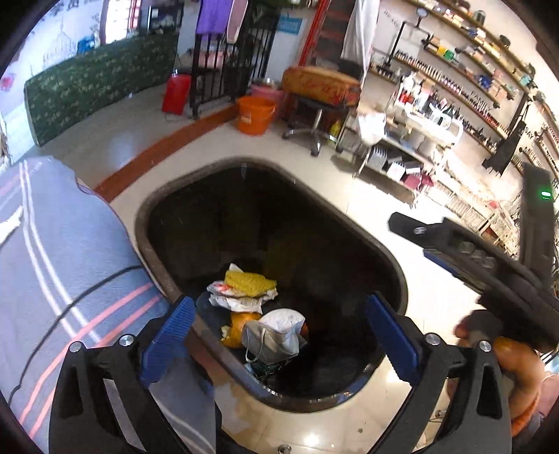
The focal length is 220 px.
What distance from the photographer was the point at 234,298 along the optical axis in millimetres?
396

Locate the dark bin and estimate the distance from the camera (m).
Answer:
[395,265], 0.219 m

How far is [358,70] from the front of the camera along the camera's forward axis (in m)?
1.222

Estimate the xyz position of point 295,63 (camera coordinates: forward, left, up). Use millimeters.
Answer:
(1555, -139, 1633)

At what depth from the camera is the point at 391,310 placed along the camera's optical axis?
3.38 inches

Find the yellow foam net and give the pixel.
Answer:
(250, 281)

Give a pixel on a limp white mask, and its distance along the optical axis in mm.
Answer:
[276, 337], 321 mm

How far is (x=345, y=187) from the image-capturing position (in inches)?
53.30

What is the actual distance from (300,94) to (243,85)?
0.734 metres

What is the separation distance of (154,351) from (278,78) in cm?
231.6

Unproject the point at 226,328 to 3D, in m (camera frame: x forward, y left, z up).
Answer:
(0.396, 0.109, -0.190)

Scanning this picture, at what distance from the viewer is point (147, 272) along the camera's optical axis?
0.547ft

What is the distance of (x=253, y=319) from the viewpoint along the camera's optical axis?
38.7 cm

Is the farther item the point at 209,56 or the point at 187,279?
the point at 209,56

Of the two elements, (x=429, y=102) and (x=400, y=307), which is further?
(x=429, y=102)

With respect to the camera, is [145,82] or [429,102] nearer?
[429,102]

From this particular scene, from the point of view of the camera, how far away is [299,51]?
1458 millimetres

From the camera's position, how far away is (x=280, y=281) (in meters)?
0.418

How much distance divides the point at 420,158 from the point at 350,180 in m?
0.547

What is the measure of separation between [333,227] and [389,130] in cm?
131.0

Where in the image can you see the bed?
(52, 251)
